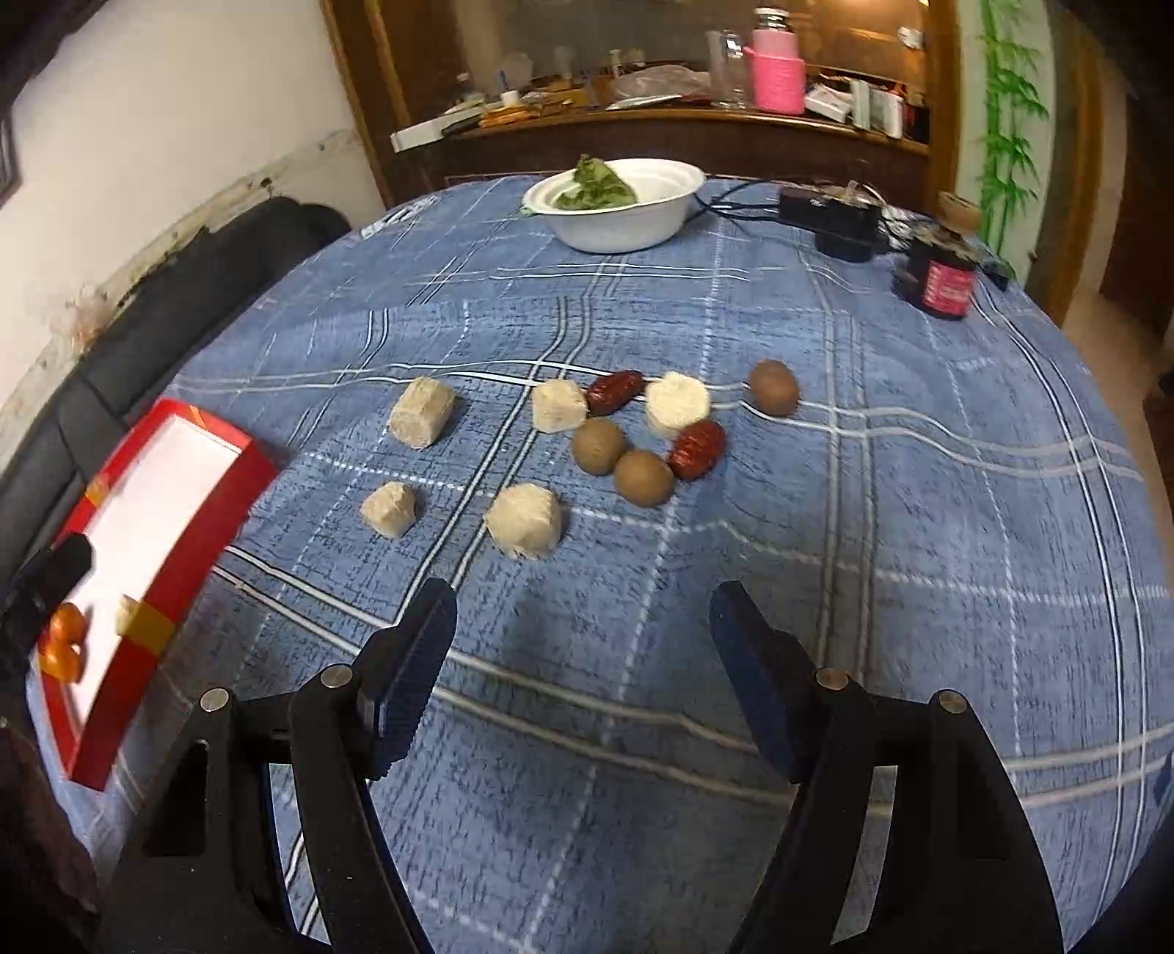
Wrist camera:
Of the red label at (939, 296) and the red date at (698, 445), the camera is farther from the red label.
